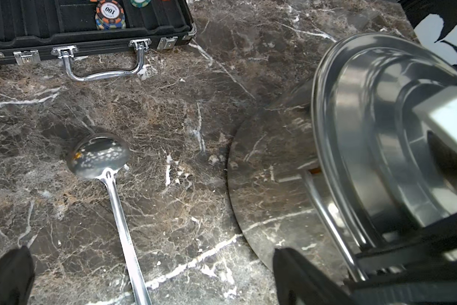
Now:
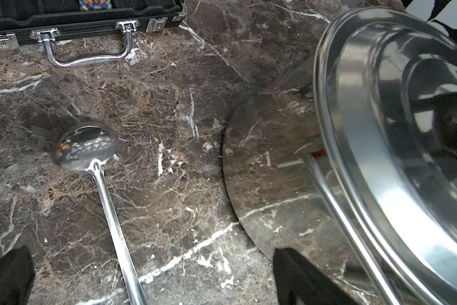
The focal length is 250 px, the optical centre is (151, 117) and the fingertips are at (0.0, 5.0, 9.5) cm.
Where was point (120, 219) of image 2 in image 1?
[129, 225]
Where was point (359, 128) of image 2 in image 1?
[352, 147]
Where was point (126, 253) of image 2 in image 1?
[134, 258]
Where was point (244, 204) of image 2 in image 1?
[247, 216]
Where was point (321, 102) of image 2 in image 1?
[318, 121]
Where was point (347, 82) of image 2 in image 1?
[344, 103]
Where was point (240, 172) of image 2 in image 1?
[244, 185]
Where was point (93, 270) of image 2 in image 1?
[102, 273]
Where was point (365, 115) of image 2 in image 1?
[359, 135]
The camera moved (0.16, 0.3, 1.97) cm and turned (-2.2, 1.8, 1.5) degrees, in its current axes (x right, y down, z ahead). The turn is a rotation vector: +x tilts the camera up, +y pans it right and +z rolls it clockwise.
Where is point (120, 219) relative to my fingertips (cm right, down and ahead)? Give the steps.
Same point in image 1: (129, 225)
Lens distortion: small
Without the rotation = (129, 225) rotated by (2.2, -1.8, -1.5) degrees = (124, 215)
Parallax in x = 124 - 120 = 4 px, too small to triangulate
Depth: about 28.0 cm
Right of the camera: about -3.5 cm
Down from the camera: about 10.7 cm
Offset = (right, down, depth) - fingertips = (-3.5, 10.7, 28.0) - (0.0, 5.0, 9.5) = (-3.5, 5.7, 18.5) cm
Would the fingertips close on that exact spot? no
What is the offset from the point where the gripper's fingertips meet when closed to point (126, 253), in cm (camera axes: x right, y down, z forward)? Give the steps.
Same point in image 1: (134, 258)
Lens distortion: small
Without the rotation = (134, 258) rotated by (2.2, -1.8, -1.5) degrees = (130, 246)
Parallax in y = 246 - 253 = -7 px, too small to triangulate
Depth: about 24.5 cm
Right of the camera: about -2.4 cm
Down from the camera: about 12.5 cm
Offset = (right, down, depth) - fingertips = (-2.4, 12.5, 24.5) - (0.0, 5.0, 9.5) = (-2.4, 7.5, 15.0) cm
Would the fingertips close on that exact spot? no
